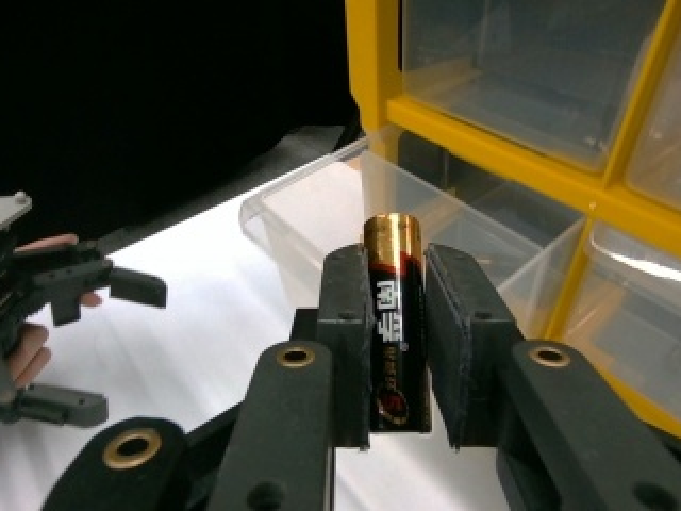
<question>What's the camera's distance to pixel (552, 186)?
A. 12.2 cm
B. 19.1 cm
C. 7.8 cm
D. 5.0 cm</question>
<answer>B</answer>
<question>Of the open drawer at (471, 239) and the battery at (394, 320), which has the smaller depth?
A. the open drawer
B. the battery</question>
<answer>B</answer>
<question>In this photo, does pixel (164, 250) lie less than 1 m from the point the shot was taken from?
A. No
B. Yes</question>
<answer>B</answer>
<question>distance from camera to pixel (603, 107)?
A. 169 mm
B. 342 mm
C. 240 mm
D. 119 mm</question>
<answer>A</answer>
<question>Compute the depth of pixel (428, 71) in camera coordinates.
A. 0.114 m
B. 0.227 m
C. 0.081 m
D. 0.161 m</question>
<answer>B</answer>
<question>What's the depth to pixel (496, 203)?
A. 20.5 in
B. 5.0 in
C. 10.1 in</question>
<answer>C</answer>
